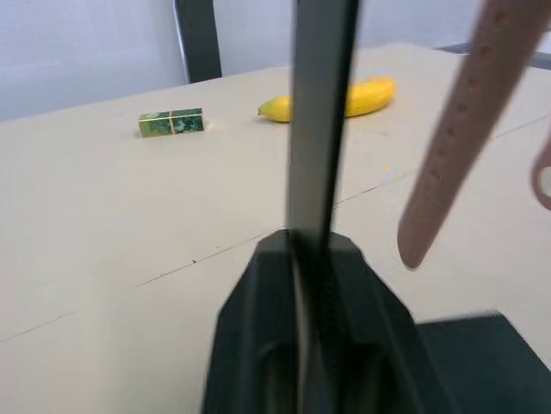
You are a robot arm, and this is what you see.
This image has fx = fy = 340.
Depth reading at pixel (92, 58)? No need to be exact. ~618 mm
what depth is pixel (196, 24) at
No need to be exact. ~656 mm
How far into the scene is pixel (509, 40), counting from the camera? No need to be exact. ~67 mm
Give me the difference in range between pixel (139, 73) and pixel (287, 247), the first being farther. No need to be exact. ~587 mm
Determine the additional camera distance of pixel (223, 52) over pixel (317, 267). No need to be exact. ~640 mm
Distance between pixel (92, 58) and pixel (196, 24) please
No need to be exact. ~203 mm
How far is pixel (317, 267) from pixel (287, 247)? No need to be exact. ~10 mm
